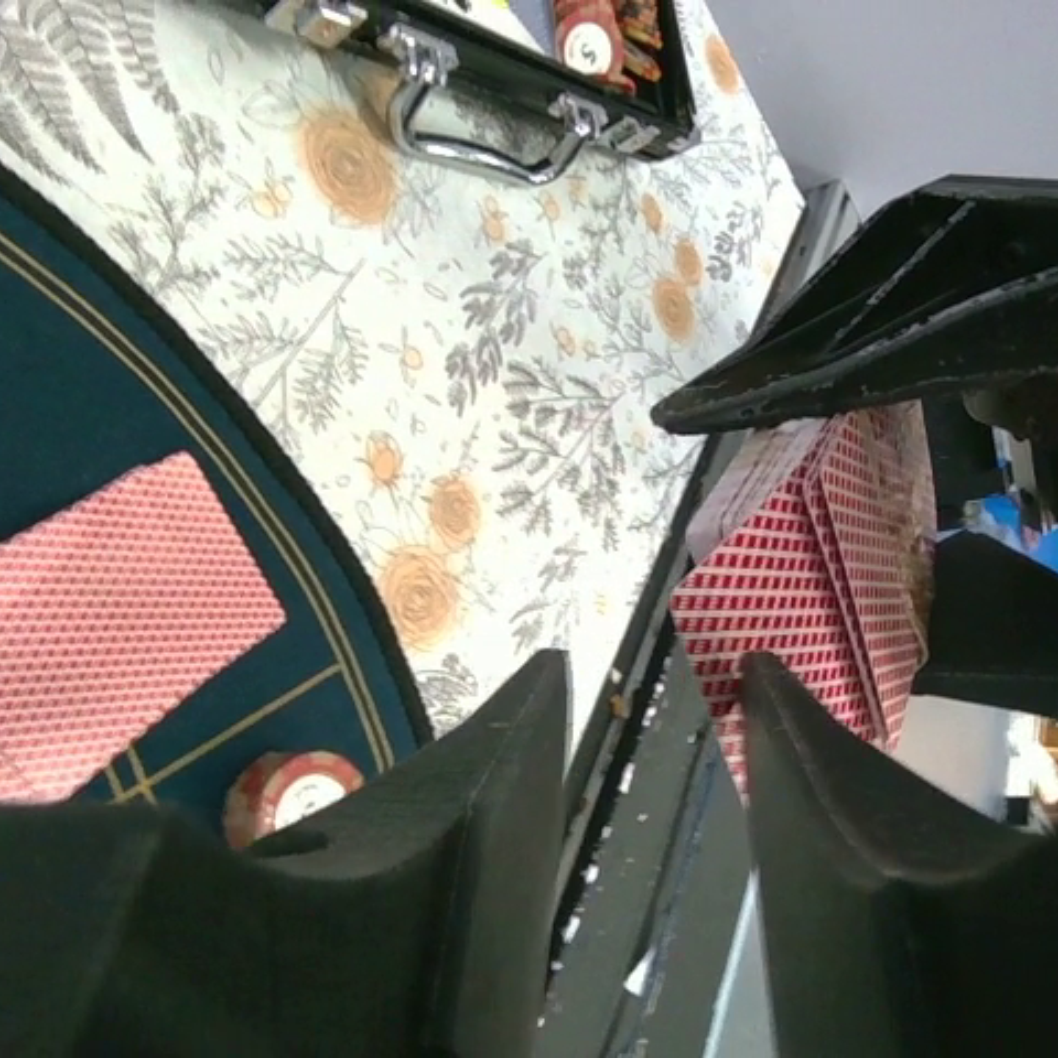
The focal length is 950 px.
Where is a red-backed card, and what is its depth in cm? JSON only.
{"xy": [93, 618], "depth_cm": 26.5}
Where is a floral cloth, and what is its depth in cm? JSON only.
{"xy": [450, 320], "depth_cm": 40.5}
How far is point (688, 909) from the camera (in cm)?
47.2
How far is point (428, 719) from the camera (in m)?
0.360
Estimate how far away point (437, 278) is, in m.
0.402
